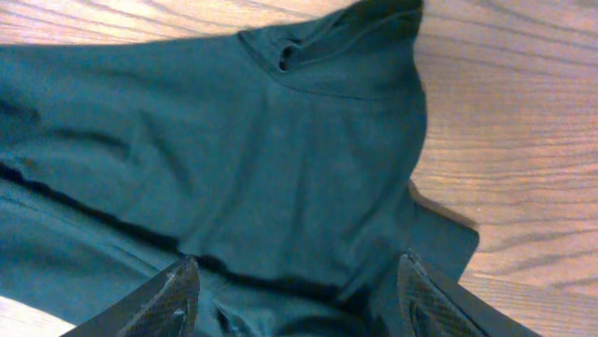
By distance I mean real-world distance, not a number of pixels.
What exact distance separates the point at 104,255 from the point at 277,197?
190mm

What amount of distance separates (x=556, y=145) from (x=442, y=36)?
14.3cm

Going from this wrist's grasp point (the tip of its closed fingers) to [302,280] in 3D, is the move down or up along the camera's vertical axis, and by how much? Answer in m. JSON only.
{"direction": "down", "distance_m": 0.071}

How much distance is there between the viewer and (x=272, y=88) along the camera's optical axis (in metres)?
0.302

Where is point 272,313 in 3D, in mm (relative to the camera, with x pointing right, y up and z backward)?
(-21, -127, -264)

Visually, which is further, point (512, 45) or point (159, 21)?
point (159, 21)

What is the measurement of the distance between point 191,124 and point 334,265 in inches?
7.85

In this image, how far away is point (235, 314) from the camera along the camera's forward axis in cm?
27.4

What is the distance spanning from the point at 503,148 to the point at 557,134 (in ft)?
0.158

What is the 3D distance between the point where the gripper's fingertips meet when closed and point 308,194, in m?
0.199

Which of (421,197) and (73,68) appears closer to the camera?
(421,197)

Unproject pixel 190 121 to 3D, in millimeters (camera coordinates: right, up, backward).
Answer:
(-108, 47, -310)

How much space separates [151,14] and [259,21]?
0.384ft

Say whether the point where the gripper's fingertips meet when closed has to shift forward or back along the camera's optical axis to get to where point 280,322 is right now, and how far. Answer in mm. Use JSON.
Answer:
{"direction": "forward", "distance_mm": 166}

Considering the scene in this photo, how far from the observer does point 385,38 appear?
29.0 cm

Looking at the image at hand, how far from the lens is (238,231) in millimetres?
297

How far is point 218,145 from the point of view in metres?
0.306

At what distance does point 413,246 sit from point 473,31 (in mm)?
209

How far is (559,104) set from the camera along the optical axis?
0.896 feet

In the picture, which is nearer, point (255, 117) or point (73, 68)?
point (255, 117)

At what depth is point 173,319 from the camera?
81 millimetres

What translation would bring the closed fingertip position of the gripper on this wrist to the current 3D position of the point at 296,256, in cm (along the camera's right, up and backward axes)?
(0.1, -4.9, -19.3)

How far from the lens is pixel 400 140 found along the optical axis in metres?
0.286

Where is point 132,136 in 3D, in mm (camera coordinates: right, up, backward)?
(-172, 32, -316)

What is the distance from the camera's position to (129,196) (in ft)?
1.031
